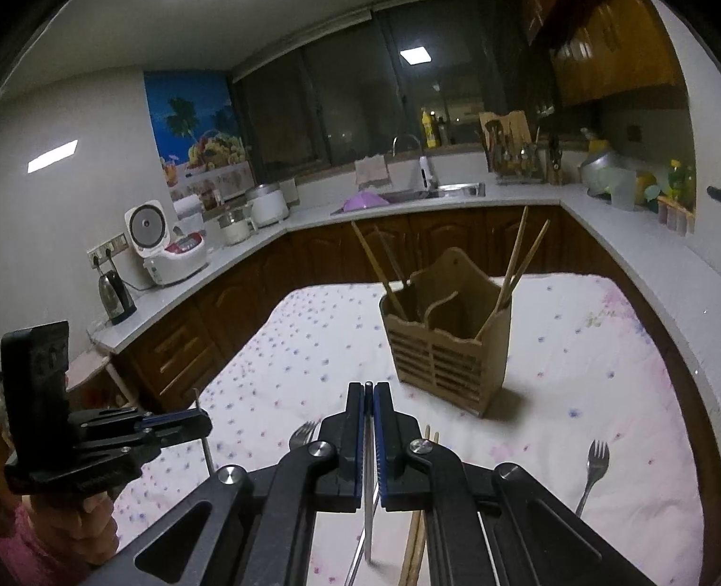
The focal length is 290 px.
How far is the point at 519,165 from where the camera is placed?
1302 millimetres

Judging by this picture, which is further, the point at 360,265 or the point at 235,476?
the point at 360,265

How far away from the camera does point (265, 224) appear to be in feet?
5.877

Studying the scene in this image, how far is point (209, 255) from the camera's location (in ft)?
4.973

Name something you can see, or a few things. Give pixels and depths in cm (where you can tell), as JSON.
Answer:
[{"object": "slatted wooden utensil holder", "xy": [447, 350], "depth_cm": 31.0}, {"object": "thin silver metal chopstick", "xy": [368, 511]}]

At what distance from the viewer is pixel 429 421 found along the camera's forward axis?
1.088 ft

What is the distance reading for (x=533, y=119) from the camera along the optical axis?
4.421 ft

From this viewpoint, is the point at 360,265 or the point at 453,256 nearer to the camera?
the point at 453,256

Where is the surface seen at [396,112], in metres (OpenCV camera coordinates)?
(0.235, -1.237, 1.711)

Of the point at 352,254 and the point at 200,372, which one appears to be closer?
the point at 200,372

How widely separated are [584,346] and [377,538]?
397 mm

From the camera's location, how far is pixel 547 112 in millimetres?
1280

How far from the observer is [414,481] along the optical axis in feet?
0.213

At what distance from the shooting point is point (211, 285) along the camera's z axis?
3.824ft

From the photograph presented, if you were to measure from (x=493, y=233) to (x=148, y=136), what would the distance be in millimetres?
1987

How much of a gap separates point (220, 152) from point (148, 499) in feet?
7.570

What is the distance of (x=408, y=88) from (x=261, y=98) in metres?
1.235

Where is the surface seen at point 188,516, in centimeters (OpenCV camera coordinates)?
(-4.2, 5.3, 4.5)
